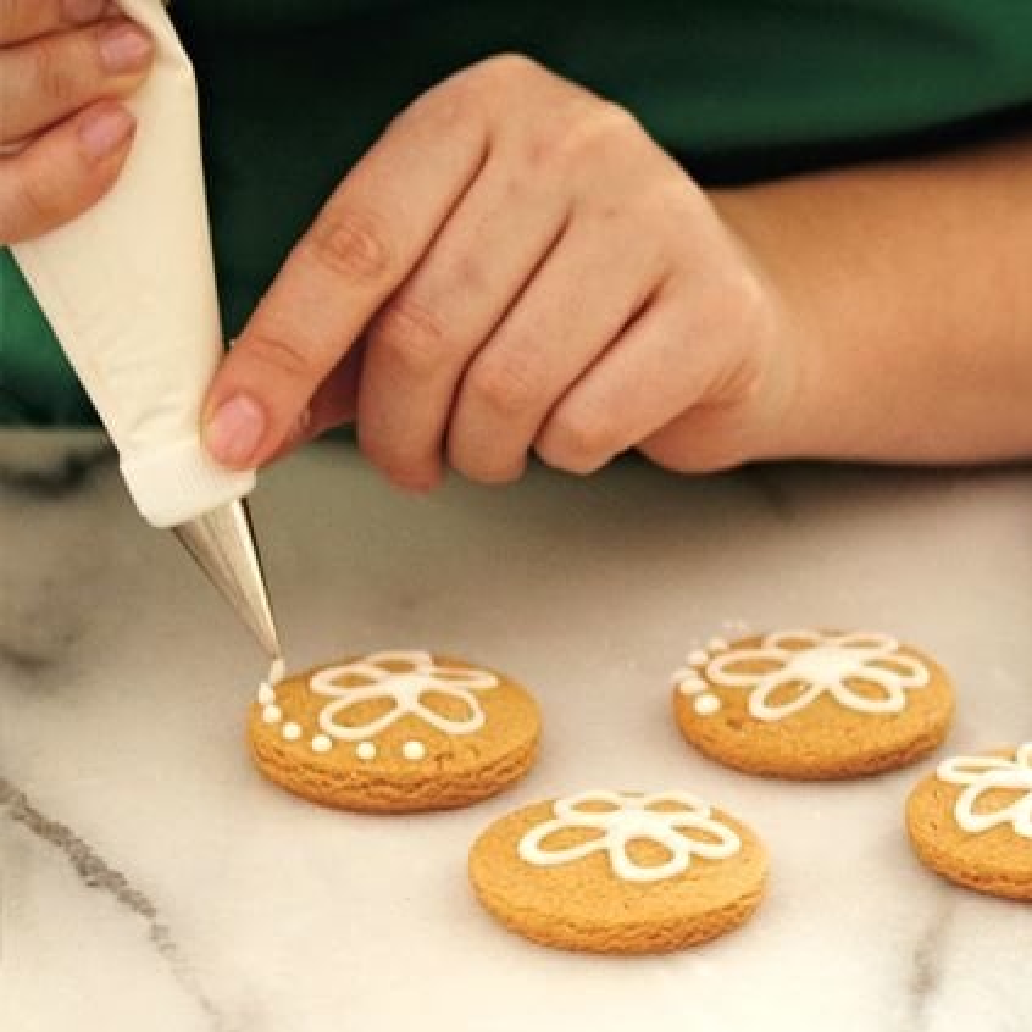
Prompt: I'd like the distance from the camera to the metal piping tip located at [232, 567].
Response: That's 71.7 cm.

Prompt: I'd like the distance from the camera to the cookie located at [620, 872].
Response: About 67.2 cm.

